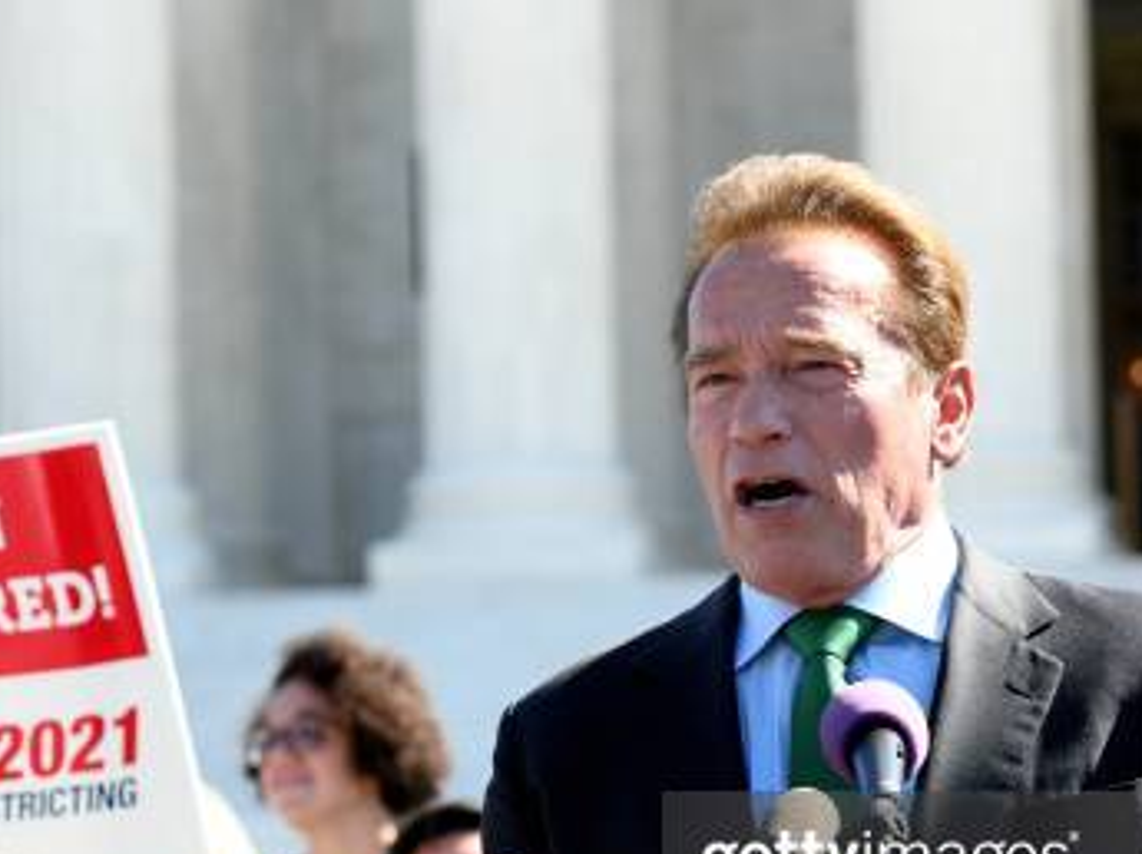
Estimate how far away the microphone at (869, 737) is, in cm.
495.3
